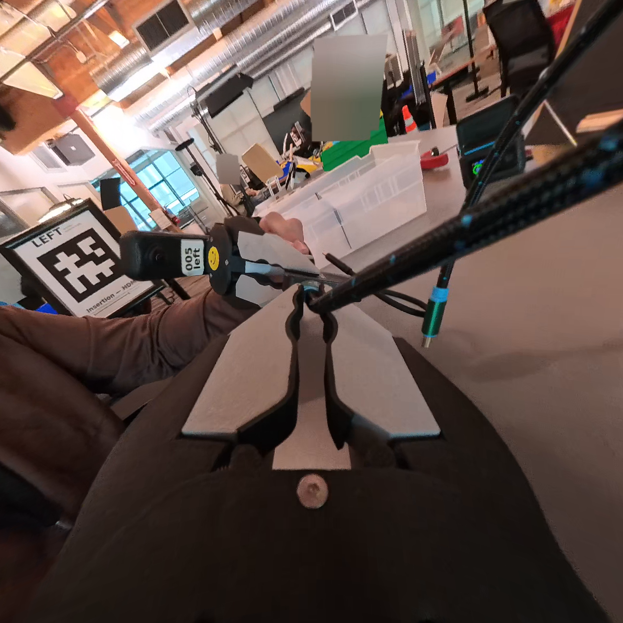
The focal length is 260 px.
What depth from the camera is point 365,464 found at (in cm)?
6.1

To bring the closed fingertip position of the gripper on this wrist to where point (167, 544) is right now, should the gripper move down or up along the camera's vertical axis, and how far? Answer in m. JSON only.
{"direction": "down", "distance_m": 0.052}

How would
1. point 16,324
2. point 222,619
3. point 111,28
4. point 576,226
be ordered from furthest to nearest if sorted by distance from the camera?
point 111,28, point 16,324, point 576,226, point 222,619

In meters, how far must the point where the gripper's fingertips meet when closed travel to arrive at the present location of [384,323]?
0.141

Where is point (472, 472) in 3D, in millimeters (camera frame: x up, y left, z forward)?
(-35, -35, 57)

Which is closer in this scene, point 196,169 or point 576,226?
point 576,226

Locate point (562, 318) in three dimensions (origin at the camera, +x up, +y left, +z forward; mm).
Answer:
(-5, -177, 184)

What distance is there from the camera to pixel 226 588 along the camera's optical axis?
0.127 ft

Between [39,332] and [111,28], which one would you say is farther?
[111,28]

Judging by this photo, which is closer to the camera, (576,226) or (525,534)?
(525,534)

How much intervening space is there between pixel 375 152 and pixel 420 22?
709.1cm

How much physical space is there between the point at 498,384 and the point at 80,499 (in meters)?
0.448

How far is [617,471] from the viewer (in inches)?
4.70

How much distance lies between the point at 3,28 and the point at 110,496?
17.984 feet

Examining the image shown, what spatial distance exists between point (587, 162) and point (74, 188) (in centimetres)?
697.0

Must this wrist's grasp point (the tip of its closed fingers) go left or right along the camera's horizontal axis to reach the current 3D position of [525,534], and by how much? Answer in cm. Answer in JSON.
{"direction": "right", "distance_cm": 4.0}

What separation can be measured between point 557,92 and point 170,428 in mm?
291

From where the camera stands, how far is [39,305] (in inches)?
77.69

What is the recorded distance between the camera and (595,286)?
191 millimetres

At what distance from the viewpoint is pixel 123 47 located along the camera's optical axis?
3542mm

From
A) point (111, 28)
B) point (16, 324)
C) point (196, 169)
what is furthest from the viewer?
point (196, 169)

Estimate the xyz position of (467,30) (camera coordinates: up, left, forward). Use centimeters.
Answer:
(463.6, -256.2, 430.5)

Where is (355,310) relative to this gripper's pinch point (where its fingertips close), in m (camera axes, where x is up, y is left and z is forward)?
(-0.013, -0.019, -0.041)

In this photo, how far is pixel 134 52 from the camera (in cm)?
329.6

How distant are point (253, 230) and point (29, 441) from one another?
13.89 inches

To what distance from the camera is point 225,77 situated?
1355mm

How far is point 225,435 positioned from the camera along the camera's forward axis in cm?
6.3
